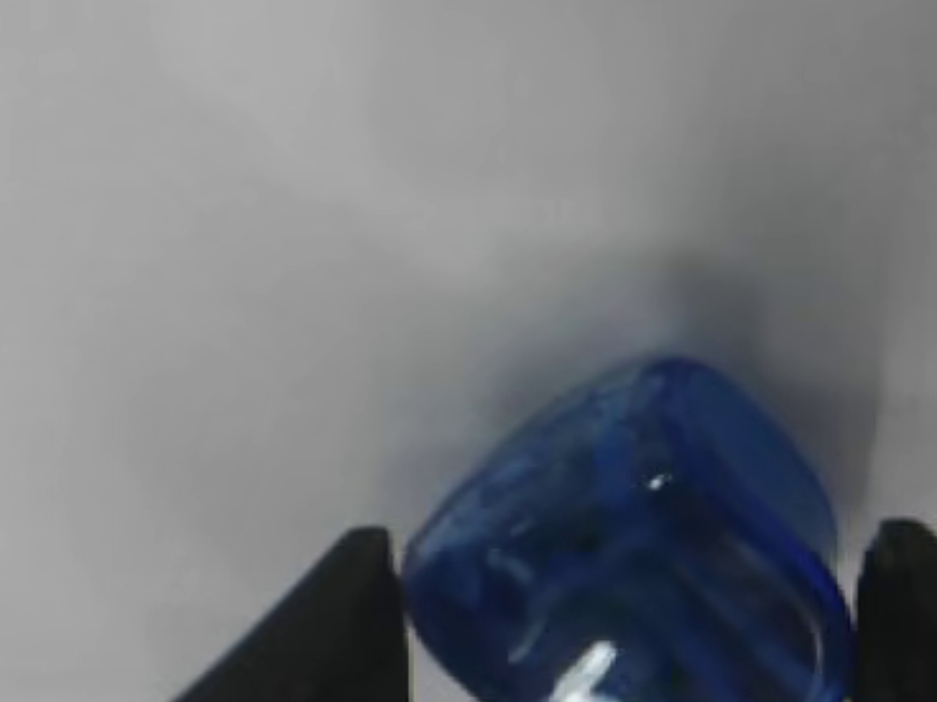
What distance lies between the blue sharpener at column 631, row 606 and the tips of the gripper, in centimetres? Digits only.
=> 0.6
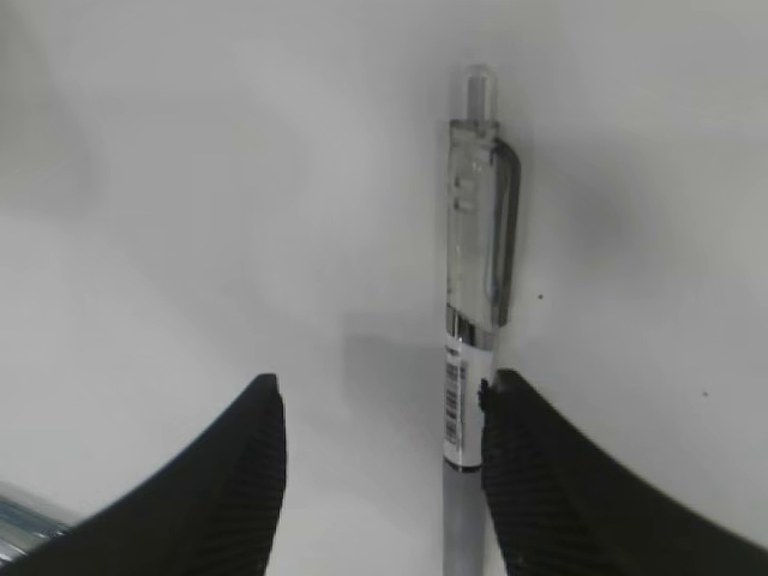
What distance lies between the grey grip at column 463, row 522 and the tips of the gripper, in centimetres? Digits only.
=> 5.6
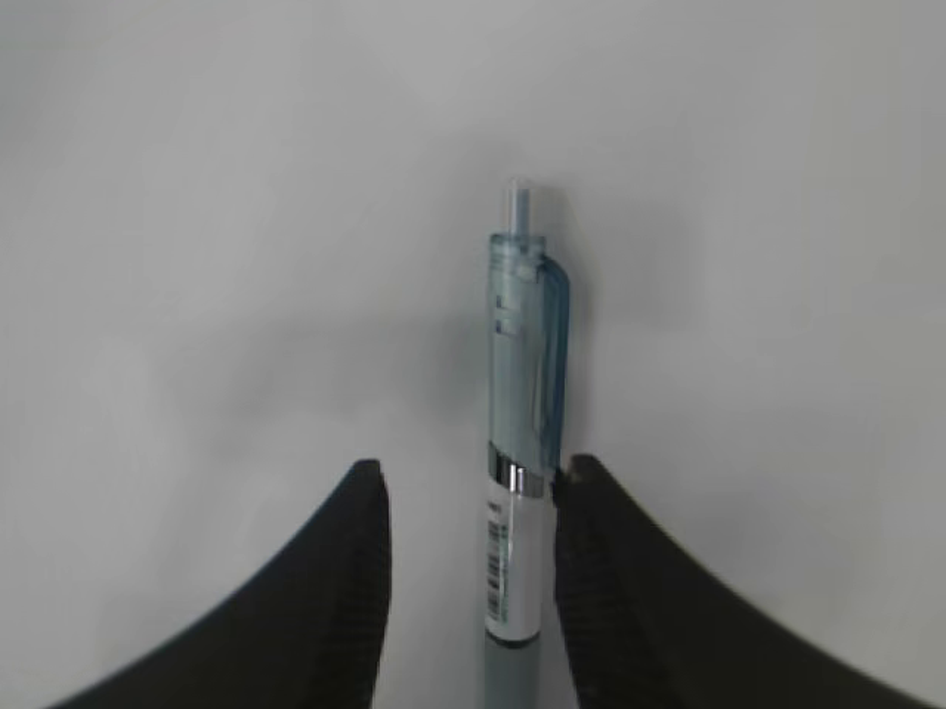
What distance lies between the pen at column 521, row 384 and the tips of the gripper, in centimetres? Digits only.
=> 2.7
